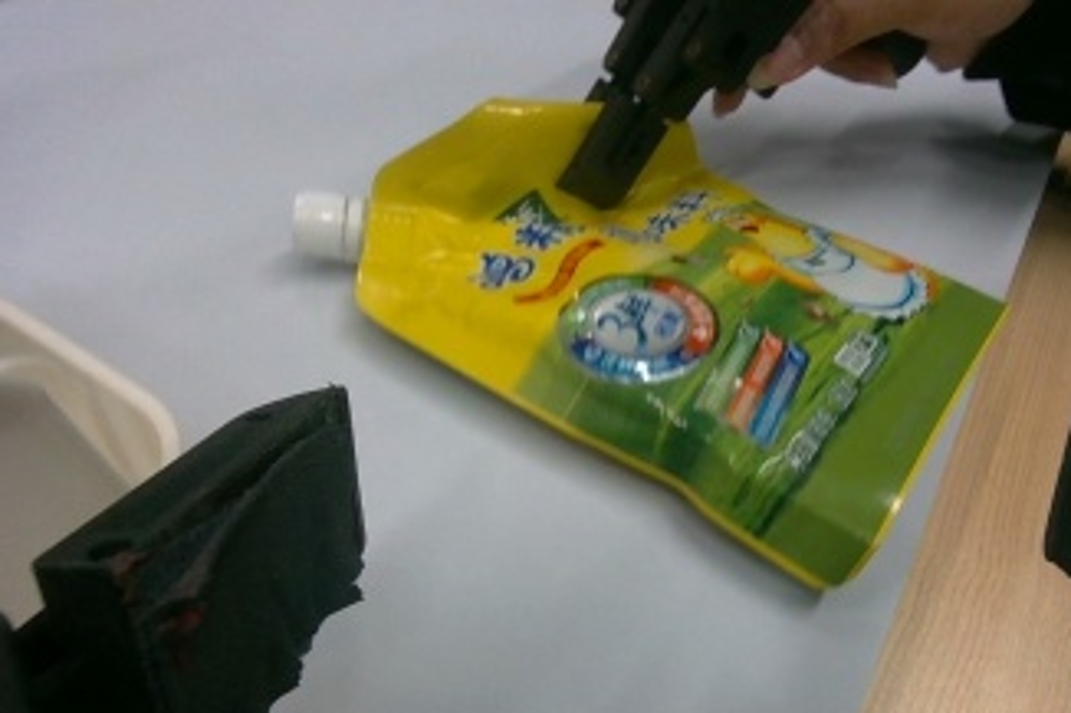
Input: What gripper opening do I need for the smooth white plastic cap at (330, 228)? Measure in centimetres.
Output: 2.1 centimetres
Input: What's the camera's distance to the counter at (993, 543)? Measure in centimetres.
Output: 20.4 centimetres
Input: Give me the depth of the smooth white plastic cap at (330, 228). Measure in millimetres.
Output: 221 millimetres
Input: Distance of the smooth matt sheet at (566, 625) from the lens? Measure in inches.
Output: 6.1 inches
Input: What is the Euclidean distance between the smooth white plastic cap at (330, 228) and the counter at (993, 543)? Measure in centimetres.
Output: 22.1 centimetres
